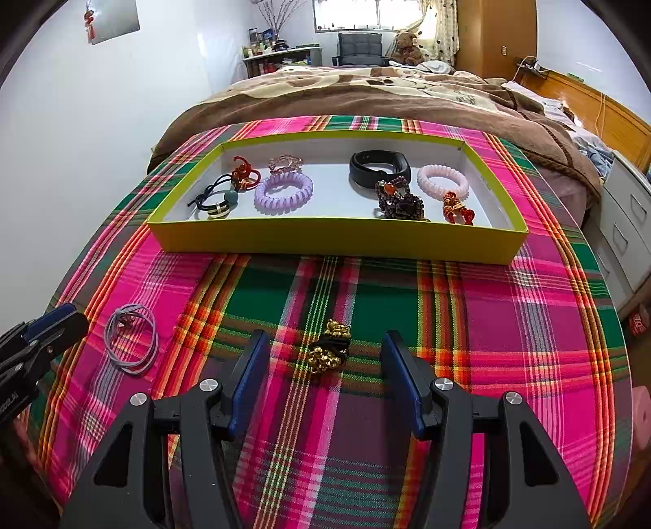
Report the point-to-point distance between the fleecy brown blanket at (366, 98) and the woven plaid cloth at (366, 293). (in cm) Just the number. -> 75.1
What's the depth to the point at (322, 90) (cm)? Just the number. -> 67.5
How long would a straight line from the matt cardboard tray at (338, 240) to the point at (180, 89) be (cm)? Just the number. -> 203.2
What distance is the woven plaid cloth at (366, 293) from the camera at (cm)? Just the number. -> 14.5
